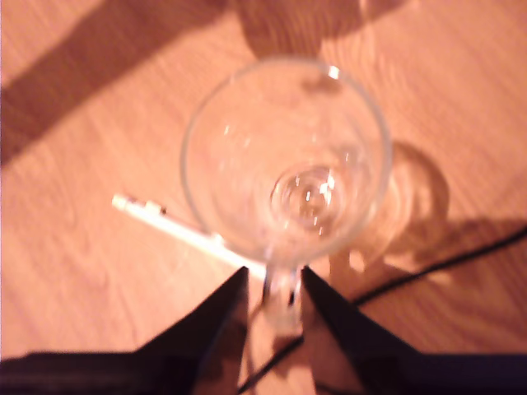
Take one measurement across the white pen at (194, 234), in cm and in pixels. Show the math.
True size ≈ 10.9 cm
Edges: (115, 195), (265, 269)
Size in the image = √((265 − 115)² + (269 − 195)²) = 167 px
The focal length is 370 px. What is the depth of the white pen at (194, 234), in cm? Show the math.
Depth = focal length × true size / size in the image = 370 × 10.9 / 167 = 24.1 cm
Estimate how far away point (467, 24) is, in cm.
21.8
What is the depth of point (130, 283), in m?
0.233
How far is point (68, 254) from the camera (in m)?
0.244
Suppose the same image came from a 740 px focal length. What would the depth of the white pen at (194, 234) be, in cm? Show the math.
Depth = focal length × true size / size in the image = 740 × 10.9 / 167 = 48.3 cm
